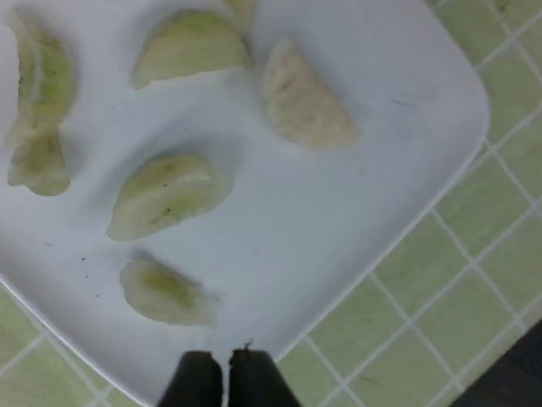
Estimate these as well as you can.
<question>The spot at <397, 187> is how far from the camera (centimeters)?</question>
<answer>37.6 cm</answer>
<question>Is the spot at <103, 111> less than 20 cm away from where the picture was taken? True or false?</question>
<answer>false</answer>
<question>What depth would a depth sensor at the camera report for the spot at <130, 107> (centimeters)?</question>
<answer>33.9 cm</answer>
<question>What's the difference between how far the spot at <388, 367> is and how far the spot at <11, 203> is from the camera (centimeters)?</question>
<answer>6.0 cm</answer>
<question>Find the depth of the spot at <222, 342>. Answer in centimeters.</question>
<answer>34.7 cm</answer>
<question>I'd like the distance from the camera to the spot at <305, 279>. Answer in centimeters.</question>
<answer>36.2 cm</answer>
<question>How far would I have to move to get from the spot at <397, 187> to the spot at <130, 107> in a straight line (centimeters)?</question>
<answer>14.0 cm</answer>
